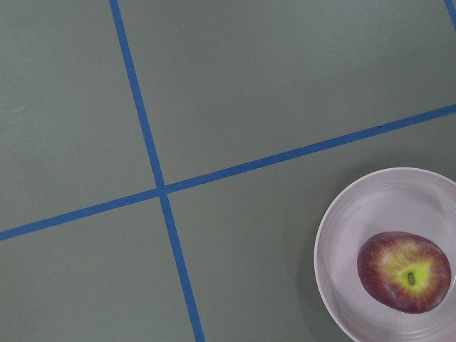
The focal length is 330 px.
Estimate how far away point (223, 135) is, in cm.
39.8
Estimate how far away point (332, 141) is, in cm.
39.5
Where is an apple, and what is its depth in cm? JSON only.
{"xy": [404, 271], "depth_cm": 31.7}
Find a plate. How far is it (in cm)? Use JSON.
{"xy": [409, 199], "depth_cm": 37.9}
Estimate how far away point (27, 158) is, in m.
0.40
